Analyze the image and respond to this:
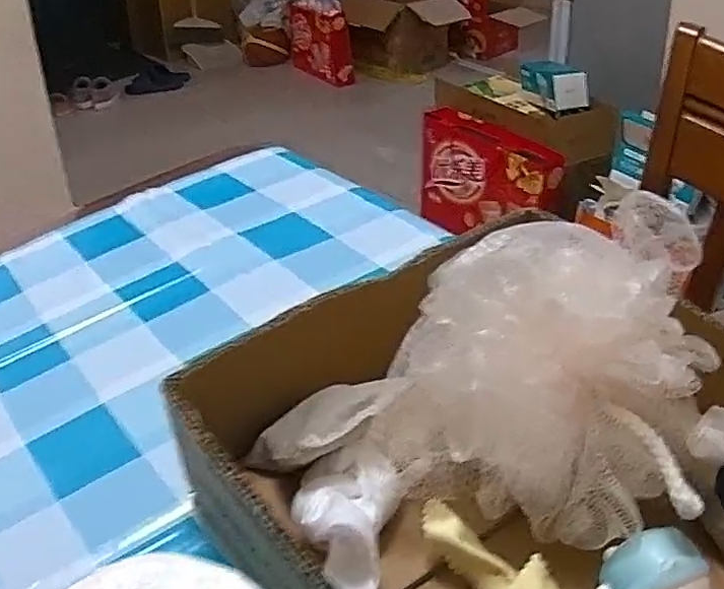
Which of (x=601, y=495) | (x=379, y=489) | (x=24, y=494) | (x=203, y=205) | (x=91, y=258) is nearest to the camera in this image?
(x=601, y=495)

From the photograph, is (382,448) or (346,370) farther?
(346,370)

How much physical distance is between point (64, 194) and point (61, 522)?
78.06 inches

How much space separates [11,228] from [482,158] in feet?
4.446

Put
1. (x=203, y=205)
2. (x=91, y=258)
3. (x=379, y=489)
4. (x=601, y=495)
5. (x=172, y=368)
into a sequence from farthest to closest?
(x=203, y=205)
(x=91, y=258)
(x=172, y=368)
(x=379, y=489)
(x=601, y=495)

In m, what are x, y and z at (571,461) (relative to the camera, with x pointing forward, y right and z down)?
(0.296, 0.086, 0.067)

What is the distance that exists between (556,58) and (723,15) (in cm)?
74.7

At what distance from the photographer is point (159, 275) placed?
0.560 m

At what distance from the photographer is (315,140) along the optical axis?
8.851 feet

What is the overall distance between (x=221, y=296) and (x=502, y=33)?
331.3cm

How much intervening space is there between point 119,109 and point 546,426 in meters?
3.188

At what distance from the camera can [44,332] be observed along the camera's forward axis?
0.510 m

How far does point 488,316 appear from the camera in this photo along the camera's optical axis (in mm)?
308

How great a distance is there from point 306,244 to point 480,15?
10.279ft

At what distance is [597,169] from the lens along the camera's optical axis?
6.145 ft

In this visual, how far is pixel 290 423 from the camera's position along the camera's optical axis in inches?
13.96

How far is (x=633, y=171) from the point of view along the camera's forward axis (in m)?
1.654

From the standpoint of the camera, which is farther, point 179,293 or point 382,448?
point 179,293

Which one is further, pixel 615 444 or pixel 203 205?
pixel 203 205

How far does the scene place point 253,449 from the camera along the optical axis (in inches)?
14.89

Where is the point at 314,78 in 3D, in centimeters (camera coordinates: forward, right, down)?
(330.2, -21.2, -97.3)

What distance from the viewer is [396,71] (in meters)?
3.221

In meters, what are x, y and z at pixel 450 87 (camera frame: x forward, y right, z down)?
(2.024, 0.237, -0.573)
